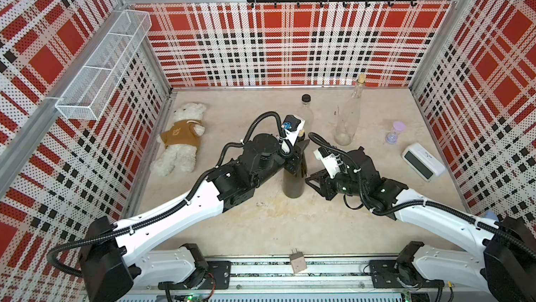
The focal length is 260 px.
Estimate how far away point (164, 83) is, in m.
1.208
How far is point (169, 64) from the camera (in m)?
1.167
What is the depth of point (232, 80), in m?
1.271
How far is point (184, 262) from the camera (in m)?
0.609
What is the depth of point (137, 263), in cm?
43.5
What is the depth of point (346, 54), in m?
1.159
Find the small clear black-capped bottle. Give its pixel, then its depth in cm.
(306, 98), 84.3 cm
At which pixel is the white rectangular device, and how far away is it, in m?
(414, 155), 0.931 m
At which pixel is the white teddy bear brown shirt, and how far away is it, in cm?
(180, 140), 98.1 cm
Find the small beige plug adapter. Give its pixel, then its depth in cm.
(298, 263), 75.0 cm
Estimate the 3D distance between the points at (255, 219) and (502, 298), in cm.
61.7
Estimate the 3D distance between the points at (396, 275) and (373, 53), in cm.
83.8
